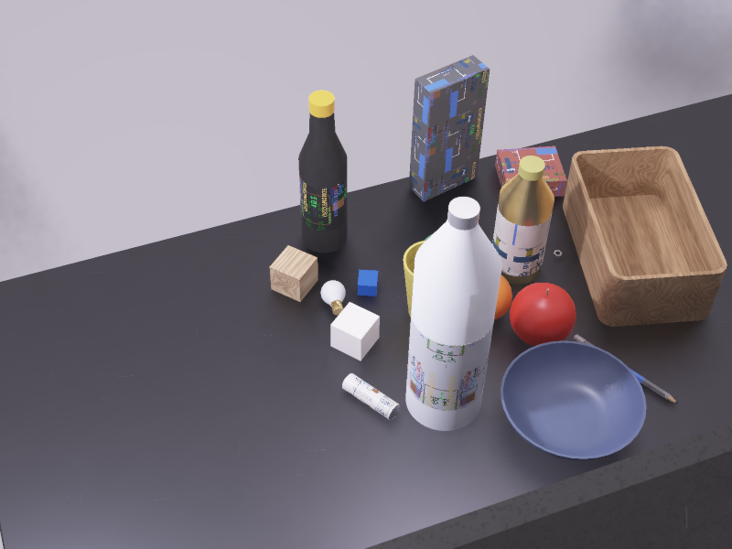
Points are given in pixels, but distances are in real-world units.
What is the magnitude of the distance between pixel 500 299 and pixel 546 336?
73mm

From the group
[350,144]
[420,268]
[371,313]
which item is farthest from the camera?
[350,144]

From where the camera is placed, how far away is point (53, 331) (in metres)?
1.354

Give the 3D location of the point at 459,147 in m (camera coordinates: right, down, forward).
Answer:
(0.125, -0.169, 1.482)

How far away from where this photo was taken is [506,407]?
1.246 metres

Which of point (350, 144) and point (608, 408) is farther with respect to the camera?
point (350, 144)

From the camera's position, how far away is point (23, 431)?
125.6cm

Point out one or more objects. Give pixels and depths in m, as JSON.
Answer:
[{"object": "block", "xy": [367, 283], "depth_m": 1.388}, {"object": "bottle", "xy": [523, 221], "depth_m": 1.334}]

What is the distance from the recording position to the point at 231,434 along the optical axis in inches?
49.47

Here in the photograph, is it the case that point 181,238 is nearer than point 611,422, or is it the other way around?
point 611,422

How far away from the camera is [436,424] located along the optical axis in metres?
1.255

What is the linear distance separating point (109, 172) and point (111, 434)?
1.286m

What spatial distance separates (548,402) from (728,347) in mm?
246

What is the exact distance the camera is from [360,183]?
7.973 ft

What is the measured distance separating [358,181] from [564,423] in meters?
1.248

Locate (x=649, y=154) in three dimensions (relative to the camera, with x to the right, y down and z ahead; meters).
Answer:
(0.375, -0.159, 1.470)

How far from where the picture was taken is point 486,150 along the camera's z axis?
8.231 ft

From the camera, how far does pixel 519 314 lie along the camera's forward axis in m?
1.311
